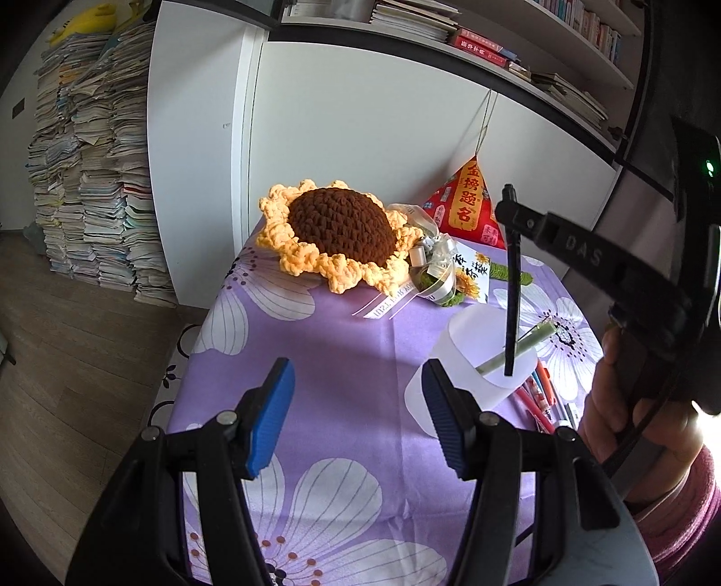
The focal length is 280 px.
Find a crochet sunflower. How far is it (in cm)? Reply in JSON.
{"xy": [334, 231], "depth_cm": 28.6}
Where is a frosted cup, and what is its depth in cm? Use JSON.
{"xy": [474, 334], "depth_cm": 18.9}
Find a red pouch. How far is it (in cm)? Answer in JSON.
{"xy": [462, 208], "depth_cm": 52.0}
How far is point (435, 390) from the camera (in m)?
0.094
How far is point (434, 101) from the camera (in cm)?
47.7
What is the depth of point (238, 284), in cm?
28.8
